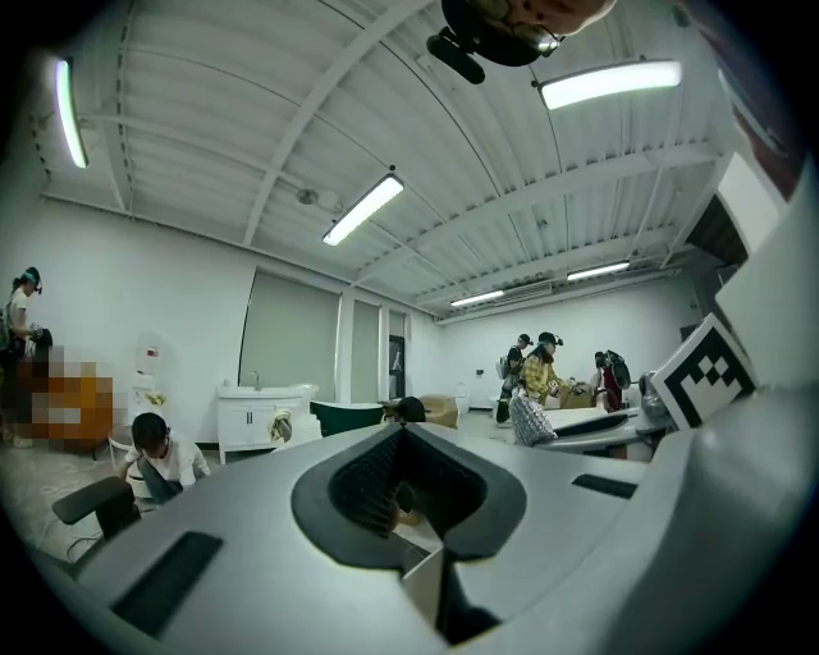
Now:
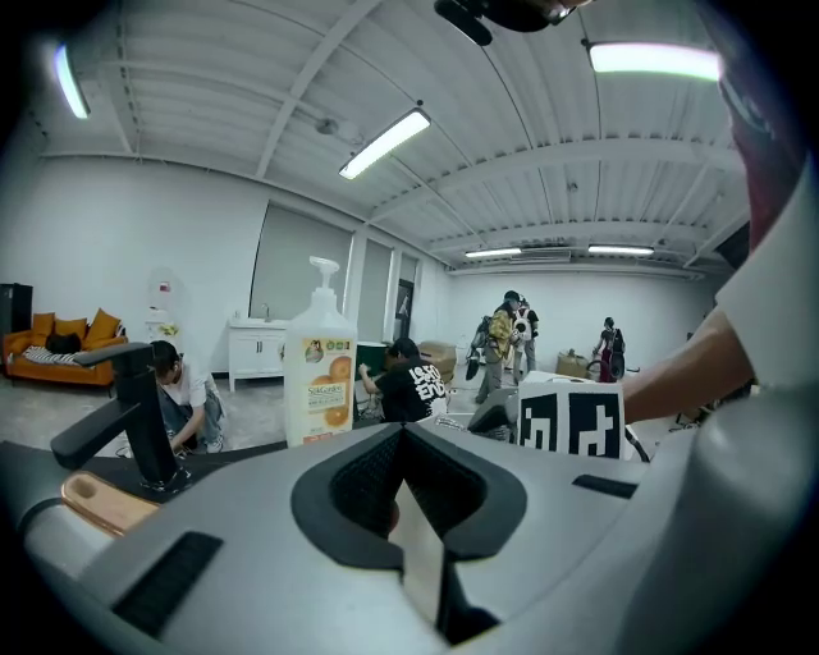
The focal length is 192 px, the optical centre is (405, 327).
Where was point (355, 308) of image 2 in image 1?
[347, 369]
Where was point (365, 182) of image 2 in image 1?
[348, 247]
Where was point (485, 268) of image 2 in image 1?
[472, 313]
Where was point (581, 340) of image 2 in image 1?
[579, 368]
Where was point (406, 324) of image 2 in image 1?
[401, 379]
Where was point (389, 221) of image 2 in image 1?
[374, 281]
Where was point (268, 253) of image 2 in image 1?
[256, 320]
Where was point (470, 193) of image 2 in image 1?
[447, 247]
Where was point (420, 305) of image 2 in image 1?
[413, 358]
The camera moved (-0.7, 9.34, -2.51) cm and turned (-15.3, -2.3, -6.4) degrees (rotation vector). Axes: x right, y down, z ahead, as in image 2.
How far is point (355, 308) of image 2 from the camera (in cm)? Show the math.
In image 1: (347, 369)
Lens distortion: small
Without the rotation = (347, 369) rotated by (15.3, 2.3, 6.4) degrees = (355, 311)
Disparity in y = 311 - 308 = 3 px, too small to triangulate
Estimated depth ≈ 334.5 cm
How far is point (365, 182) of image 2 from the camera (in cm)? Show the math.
In image 1: (348, 247)
Lens distortion: too large to triangulate
Estimated depth ≈ 227.1 cm
